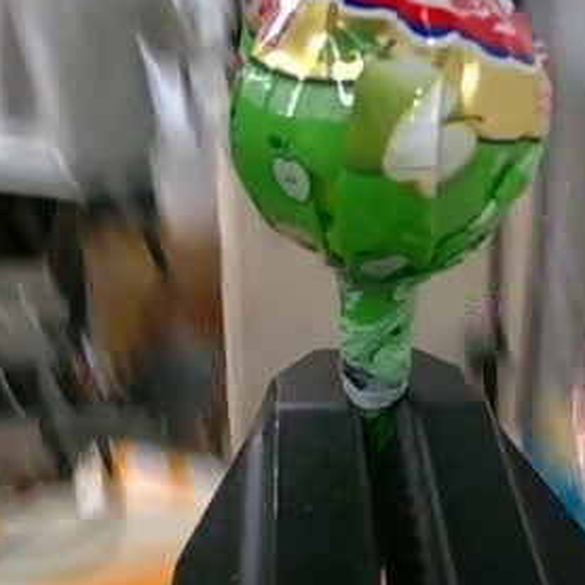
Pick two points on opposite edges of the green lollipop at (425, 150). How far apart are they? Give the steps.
True size: about 2.8 cm
Opposite edges: (272, 226), (552, 88)
Apparent size = sqrt((552 - 272)^2 + (226 - 88)^2) = 312 px
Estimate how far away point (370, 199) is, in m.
0.07
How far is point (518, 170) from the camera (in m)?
0.07
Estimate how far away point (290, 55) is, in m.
0.07
